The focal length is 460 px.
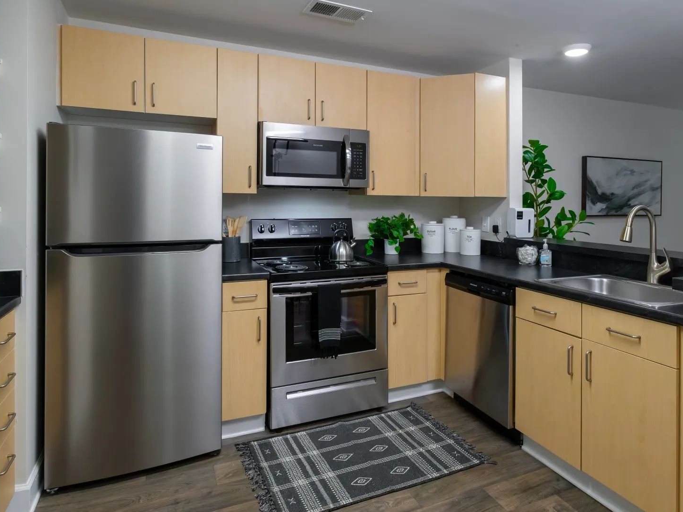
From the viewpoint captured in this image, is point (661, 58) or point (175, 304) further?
point (661, 58)

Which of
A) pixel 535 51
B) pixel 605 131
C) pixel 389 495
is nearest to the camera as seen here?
pixel 389 495

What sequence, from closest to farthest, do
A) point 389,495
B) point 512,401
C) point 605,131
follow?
point 389,495 → point 512,401 → point 605,131

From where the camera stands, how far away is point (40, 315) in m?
2.07

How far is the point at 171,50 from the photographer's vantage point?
2554 mm

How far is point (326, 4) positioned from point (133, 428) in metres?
2.33

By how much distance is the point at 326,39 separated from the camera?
2.94 m

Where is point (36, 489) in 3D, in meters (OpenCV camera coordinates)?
(-1.33, 1.02, 2.04)

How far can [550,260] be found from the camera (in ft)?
9.12

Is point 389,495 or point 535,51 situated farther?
point 535,51

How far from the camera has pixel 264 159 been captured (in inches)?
108

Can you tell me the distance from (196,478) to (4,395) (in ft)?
2.93

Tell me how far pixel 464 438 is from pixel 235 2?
2.64 m

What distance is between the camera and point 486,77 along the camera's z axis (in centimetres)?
317

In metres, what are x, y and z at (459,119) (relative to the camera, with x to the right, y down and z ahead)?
(0.83, -0.95, 3.18)

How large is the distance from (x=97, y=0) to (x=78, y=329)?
1.70 meters

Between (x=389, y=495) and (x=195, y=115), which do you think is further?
(x=195, y=115)

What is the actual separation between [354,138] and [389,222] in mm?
665

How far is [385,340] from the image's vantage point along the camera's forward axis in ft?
9.32

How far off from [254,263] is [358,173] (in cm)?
89

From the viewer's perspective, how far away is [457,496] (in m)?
2.01

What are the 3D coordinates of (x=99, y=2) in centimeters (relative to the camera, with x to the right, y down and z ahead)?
(-127, -133, 244)

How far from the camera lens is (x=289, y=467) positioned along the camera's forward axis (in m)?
2.24
